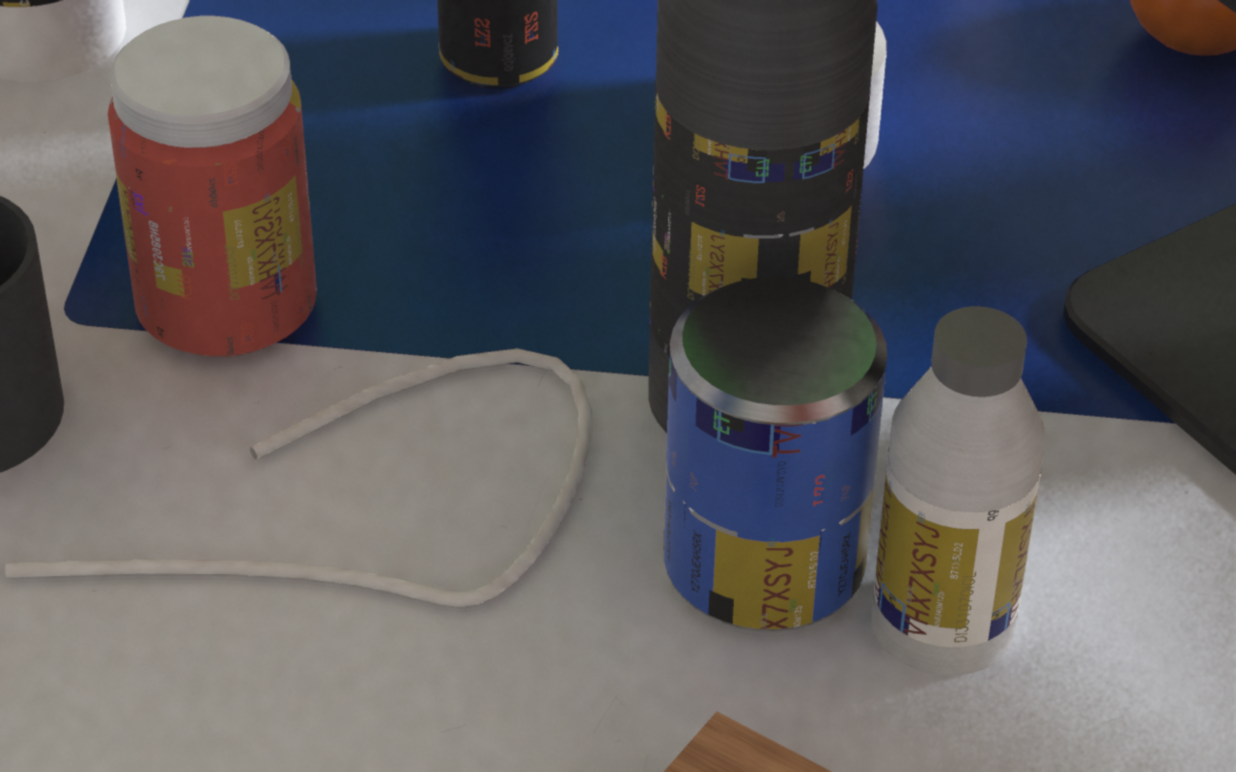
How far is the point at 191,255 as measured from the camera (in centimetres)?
105.1

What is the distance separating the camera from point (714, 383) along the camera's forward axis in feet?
3.029

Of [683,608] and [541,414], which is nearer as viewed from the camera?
[683,608]

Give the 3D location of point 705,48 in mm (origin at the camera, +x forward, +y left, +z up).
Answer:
(932, -29, 114)

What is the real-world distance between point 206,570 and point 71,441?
9.3 centimetres

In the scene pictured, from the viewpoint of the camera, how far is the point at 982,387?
2.941ft

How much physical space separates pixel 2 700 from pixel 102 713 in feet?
0.119

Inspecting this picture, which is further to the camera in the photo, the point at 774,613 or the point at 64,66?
the point at 64,66

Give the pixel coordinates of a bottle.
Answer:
(959,500)

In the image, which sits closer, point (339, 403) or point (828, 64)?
point (828, 64)

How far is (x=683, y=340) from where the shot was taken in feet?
3.082

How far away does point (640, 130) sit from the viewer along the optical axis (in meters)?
1.205

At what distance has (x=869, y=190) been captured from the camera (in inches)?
46.29

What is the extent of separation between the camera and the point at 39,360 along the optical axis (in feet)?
3.391

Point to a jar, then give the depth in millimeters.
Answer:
(212, 185), 1029 millimeters

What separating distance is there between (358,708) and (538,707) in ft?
0.205

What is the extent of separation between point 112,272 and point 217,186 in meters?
0.120

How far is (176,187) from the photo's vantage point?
1.030m

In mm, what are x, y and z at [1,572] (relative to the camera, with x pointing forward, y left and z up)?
(1007, 224, -68)
